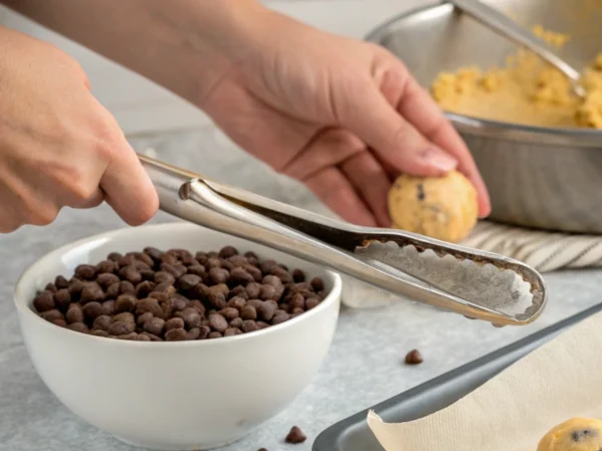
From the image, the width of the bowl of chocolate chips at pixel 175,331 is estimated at 0.132 m.
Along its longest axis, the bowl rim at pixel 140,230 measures 0.139 m.
